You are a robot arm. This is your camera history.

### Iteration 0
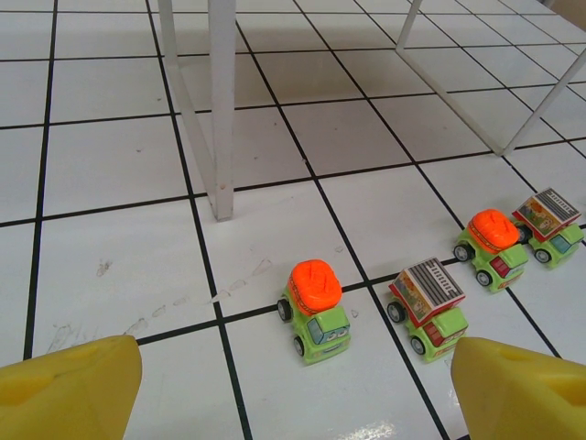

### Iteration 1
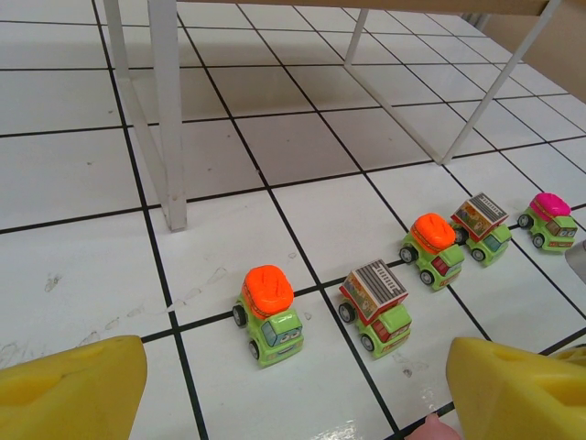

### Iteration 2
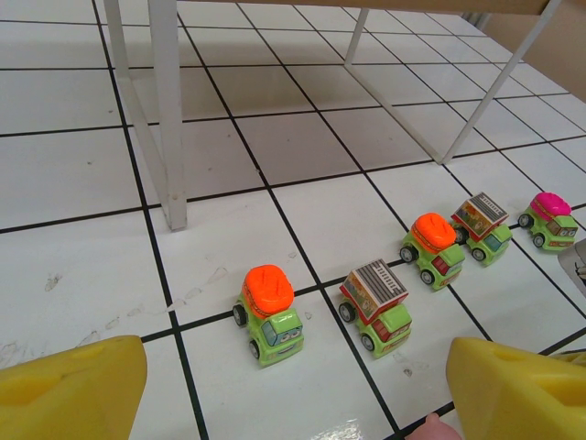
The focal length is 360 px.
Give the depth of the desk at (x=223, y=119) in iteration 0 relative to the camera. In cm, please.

19.1


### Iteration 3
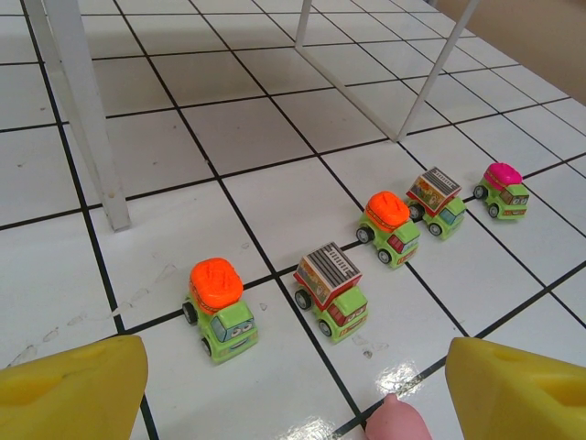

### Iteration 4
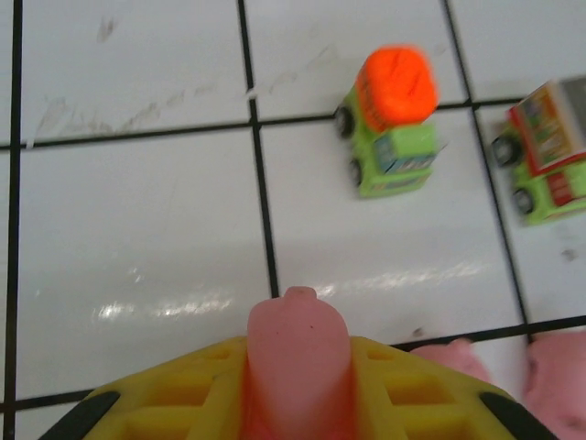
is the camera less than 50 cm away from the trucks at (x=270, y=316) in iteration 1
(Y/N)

Y

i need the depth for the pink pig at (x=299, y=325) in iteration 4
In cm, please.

8.4


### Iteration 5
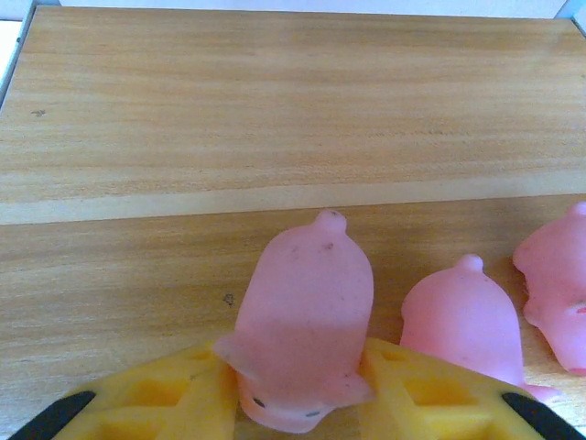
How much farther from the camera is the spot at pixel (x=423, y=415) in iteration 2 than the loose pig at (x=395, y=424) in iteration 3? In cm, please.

3.4

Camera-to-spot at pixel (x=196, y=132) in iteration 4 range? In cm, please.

15.5

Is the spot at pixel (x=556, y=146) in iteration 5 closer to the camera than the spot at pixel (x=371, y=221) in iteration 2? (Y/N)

Y

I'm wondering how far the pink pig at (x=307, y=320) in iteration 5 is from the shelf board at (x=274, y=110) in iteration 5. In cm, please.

10.1

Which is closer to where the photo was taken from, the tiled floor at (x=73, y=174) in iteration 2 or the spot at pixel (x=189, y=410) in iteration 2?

spot at pixel (x=189, y=410) in iteration 2

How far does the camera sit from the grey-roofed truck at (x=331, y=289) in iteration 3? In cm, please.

20.8

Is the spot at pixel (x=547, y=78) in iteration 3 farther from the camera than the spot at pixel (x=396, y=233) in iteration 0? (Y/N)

Y

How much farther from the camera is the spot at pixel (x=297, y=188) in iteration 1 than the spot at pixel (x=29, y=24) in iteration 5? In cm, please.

15.3

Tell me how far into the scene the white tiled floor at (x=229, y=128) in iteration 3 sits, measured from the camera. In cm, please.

34.2

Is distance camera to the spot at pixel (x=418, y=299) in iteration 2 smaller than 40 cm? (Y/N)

Y

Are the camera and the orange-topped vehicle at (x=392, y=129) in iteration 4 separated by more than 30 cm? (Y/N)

N

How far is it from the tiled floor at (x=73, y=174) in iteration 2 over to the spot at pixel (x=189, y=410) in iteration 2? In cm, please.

19.6

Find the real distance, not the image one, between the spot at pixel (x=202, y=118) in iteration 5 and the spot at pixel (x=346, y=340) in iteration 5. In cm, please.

10.7

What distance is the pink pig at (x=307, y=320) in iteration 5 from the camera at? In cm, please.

7.8

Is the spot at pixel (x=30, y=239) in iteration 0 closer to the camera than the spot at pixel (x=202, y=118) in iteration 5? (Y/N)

N

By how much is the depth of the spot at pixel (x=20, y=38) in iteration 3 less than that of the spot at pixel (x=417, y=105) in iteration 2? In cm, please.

9.4

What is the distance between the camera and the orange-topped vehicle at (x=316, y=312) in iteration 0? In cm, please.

19.5

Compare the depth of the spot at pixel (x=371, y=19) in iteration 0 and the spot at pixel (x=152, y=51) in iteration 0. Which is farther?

spot at pixel (x=371, y=19) in iteration 0

